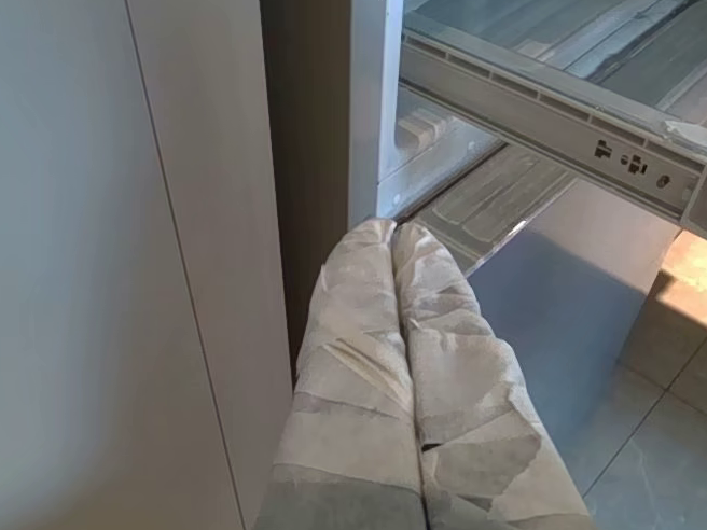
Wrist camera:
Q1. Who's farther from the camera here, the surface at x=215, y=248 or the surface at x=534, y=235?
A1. surface at x=534, y=235

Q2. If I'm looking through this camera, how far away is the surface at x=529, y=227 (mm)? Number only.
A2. 468

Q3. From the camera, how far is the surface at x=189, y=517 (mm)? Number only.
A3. 463

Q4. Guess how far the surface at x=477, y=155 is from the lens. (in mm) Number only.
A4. 498

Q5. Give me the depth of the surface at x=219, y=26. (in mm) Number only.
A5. 286

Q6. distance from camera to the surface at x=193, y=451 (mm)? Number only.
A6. 425

